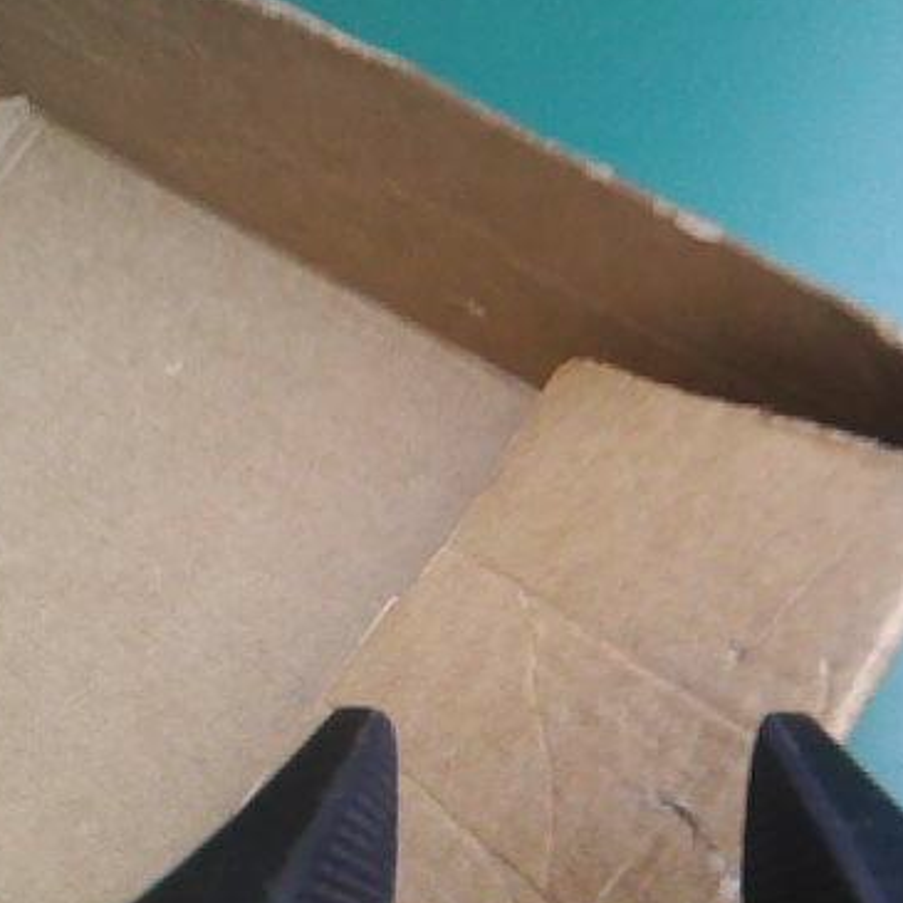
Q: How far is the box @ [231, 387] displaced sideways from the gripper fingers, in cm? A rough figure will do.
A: Left 9 cm
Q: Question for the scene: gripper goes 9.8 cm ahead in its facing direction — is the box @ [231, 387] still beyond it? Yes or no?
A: Yes
